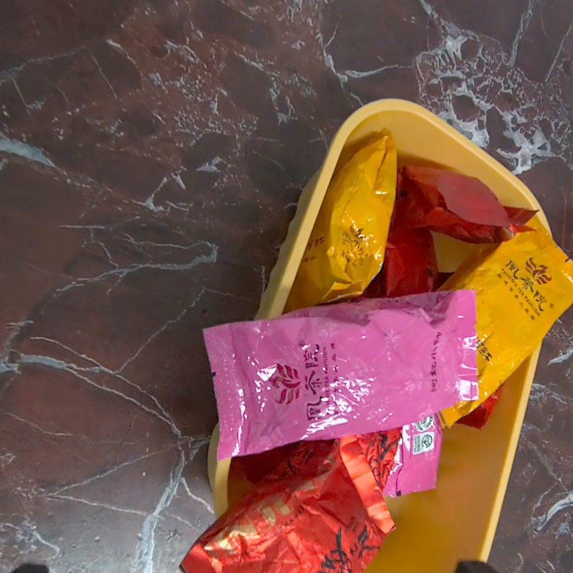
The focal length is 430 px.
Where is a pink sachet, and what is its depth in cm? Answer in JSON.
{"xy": [340, 368], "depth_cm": 17.6}
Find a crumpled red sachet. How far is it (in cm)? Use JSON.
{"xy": [288, 553], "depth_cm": 16.7}
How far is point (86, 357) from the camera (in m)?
0.231
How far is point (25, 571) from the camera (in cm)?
8.8
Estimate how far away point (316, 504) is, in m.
0.177
